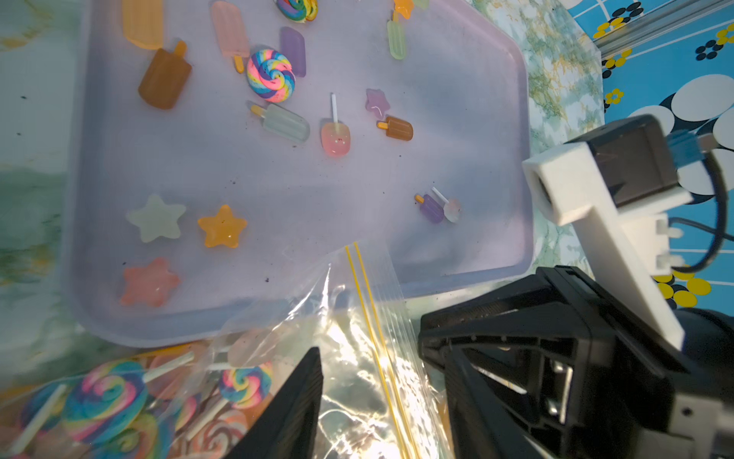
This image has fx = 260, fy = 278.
Between the spot at pixel (227, 403) and the spot at pixel (607, 183), which is further from where the shot was taken? Answer: The farther one is the spot at pixel (227, 403).
From this vantage point, how far off is the spot at pixel (474, 206) (cm)? Answer: 27.3 cm, roughly.
what is distance of the spot at pixel (466, 135) to the camera
I need it in cm. Answer: Close to 27.1 cm.
please estimate depth for the spot at pixel (567, 361)
I need it in cm. Answer: That's 11.4 cm.
Tell me the distance from the camera to the spot at pixel (610, 33). I need it in cm. Answer: Close to 56.6 cm.
please estimate depth for the spot at pixel (423, 312)
I need it in cm. Answer: The depth is 22.8 cm.
How long would a straight line from the spot at pixel (607, 183) to the spot at pixel (423, 312) be (cm)? Answer: Best guess: 16.2 cm.
